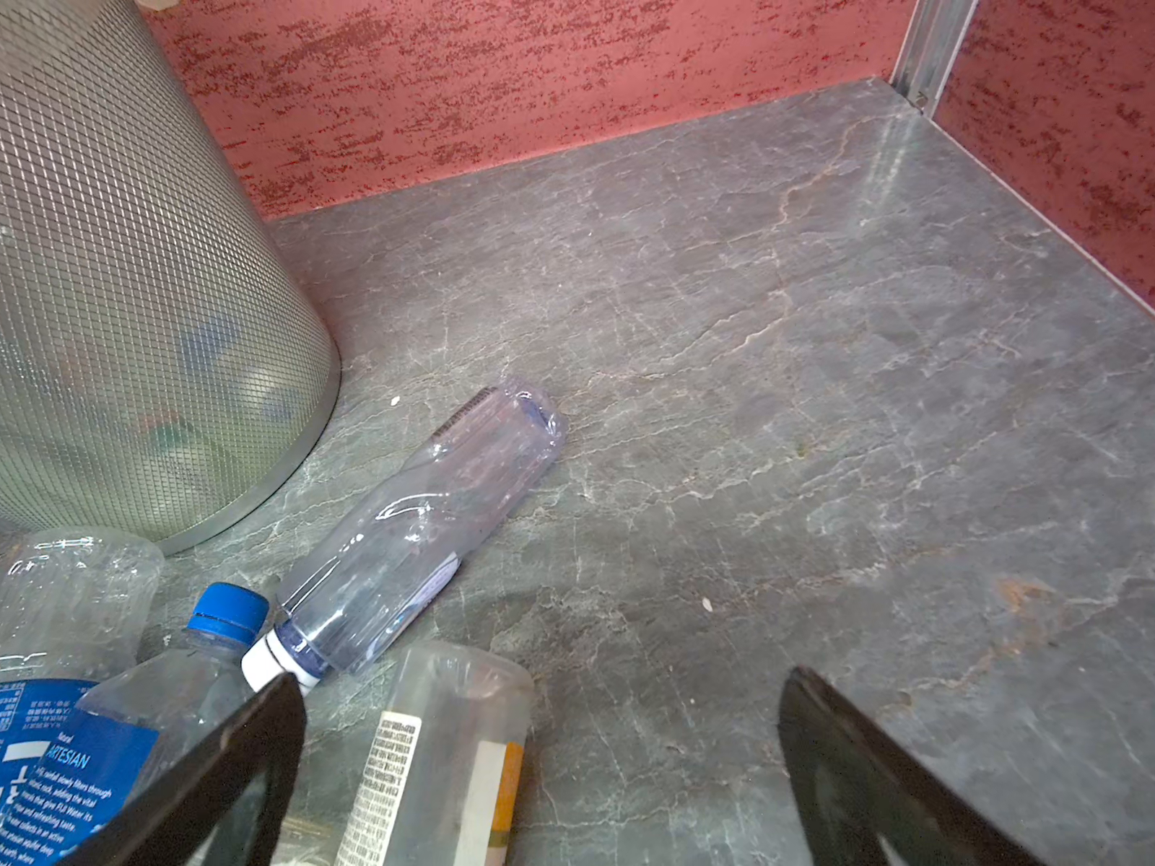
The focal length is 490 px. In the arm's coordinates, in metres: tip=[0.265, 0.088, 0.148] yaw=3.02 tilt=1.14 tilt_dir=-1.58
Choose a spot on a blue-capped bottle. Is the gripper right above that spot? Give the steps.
Blue-capped bottle: pixel (141, 719)
Spot straight below the gripper: (607, 766)
Error right in the image: about -0.172 m
Error up in the image: about 0.013 m
Image right, in the arm's axes = (cos(yaw), sin(yaw)) = (cos(3.02), sin(3.02)) = (-0.993, 0.121)
Image up, in the arm's axes = (-sin(yaw), cos(yaw)) = (-0.121, -0.993)
Move = error right * image right + error up * image up = -0.172 * (-0.993, 0.121) + 0.013 * (-0.121, -0.993) = (0.169, -0.034) m
Target = tip + move = (0.265, 0.088) + (0.169, -0.034) = (0.434, 0.054) m
Length of the move = sqrt(0.169^2 + (-0.034)^2) = 0.172 m
Lined up (within 0.02 m)? 0.172 >= 0.02, so no
